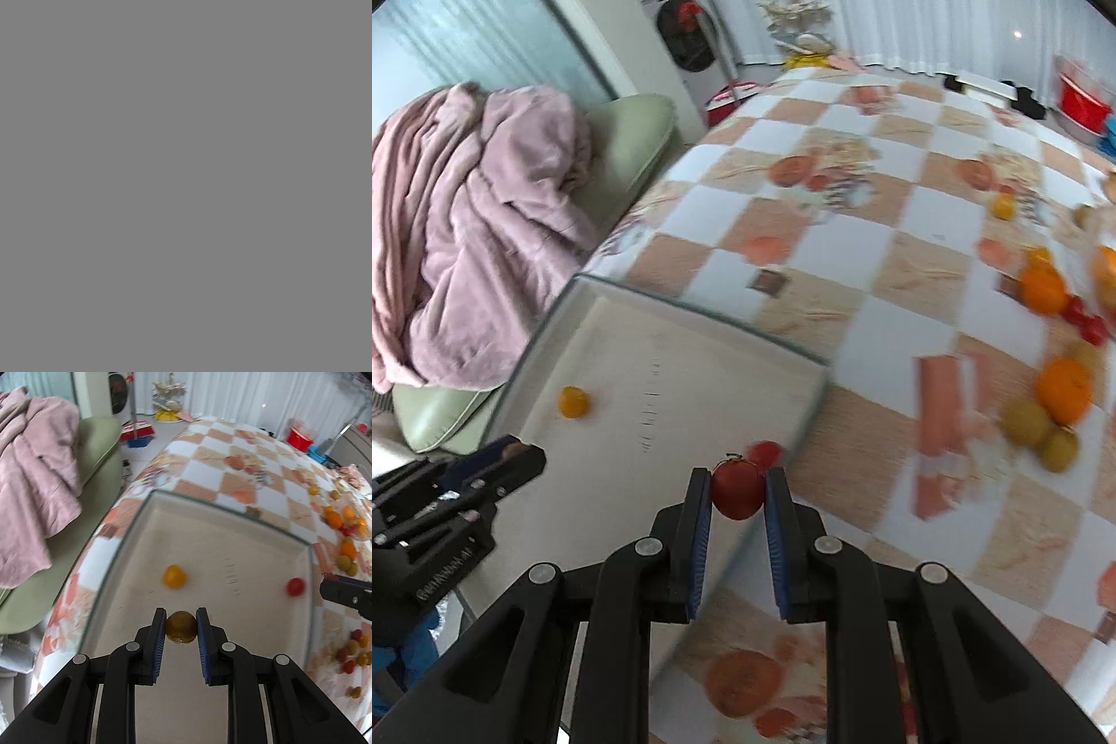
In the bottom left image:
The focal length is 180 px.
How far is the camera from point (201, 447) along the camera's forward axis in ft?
1.035

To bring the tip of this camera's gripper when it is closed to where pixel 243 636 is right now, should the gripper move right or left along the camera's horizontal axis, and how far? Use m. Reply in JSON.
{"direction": "right", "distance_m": 0.063}

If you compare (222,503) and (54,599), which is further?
(54,599)

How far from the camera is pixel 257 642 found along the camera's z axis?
159 millimetres

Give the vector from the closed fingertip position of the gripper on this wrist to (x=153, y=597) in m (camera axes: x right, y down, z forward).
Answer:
(-0.029, -0.002, 0.042)

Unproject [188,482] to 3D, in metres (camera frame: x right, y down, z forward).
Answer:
(0.004, -0.118, 0.257)

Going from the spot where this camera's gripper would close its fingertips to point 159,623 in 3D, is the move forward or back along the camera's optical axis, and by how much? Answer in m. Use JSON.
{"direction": "back", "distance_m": 0.029}

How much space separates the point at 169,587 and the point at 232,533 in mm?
107

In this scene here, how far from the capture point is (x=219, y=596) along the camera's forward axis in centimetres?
17.7

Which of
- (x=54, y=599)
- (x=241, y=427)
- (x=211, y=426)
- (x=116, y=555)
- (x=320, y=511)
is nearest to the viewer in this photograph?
(x=116, y=555)

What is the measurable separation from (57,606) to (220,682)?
0.612ft

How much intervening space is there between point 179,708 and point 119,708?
0.410 feet

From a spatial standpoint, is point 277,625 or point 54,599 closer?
point 277,625

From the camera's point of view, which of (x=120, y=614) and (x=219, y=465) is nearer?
(x=120, y=614)

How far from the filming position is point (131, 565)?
18.4 cm

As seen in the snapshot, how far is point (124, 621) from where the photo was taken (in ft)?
0.513

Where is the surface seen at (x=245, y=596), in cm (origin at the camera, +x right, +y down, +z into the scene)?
(6.5, 4.2, 18.0)

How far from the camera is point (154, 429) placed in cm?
150.6

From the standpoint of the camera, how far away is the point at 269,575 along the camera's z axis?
0.644 feet

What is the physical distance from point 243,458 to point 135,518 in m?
0.285

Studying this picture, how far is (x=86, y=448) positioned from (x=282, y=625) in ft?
2.386

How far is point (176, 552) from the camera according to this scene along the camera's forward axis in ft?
0.642

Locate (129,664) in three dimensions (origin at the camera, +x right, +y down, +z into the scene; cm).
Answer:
(-2.5, 4.7, 6.5)

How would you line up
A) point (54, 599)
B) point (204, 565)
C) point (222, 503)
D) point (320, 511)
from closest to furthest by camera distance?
1. point (204, 565)
2. point (222, 503)
3. point (320, 511)
4. point (54, 599)

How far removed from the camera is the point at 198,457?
0.296 metres

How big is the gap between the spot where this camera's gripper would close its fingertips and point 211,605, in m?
0.054

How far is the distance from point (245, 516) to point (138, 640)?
6.70 inches
